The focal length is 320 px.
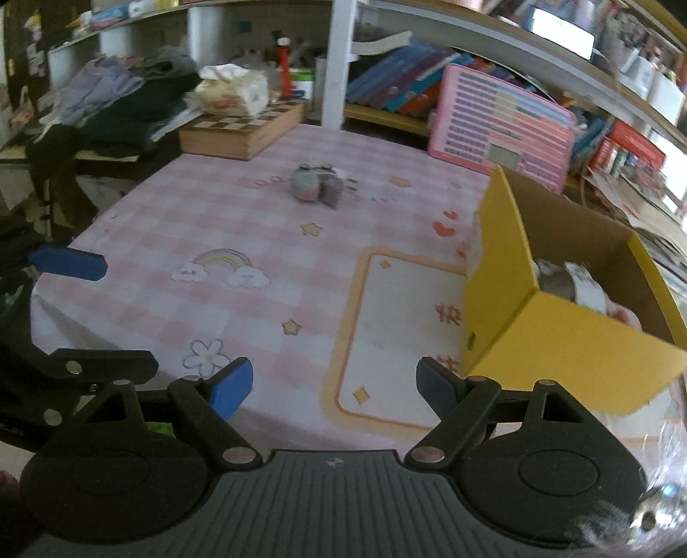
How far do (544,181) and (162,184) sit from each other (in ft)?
2.38

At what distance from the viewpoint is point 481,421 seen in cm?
6.7

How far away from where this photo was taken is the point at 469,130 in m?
0.55

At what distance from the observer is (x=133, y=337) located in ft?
0.81

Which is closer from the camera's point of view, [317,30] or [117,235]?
[117,235]

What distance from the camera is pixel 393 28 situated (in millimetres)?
633

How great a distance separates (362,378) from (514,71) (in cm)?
69.9

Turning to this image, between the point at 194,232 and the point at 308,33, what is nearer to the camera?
the point at 194,232

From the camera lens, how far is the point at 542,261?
1.193 feet

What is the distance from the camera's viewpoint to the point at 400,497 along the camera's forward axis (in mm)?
44

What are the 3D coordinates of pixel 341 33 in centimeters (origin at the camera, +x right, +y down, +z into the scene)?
(1.6, -49.4, 48.0)

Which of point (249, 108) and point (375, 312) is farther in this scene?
point (249, 108)

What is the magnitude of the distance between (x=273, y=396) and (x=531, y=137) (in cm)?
67.4

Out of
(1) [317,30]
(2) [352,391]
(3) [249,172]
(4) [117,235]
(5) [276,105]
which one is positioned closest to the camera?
(2) [352,391]

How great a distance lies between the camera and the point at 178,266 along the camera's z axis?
0.31 meters

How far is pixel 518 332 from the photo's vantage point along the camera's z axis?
0.20m

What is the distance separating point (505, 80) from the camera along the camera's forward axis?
0.51 metres

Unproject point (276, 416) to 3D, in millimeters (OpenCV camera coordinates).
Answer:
(-41, 96, 219)

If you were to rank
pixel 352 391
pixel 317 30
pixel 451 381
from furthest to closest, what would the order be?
pixel 317 30
pixel 352 391
pixel 451 381

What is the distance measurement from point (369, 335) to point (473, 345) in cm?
9.2

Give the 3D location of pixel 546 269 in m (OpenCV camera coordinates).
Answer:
(0.280, -0.023, 0.353)

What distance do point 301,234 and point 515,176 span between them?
0.26 m

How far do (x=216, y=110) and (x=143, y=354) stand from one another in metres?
0.53
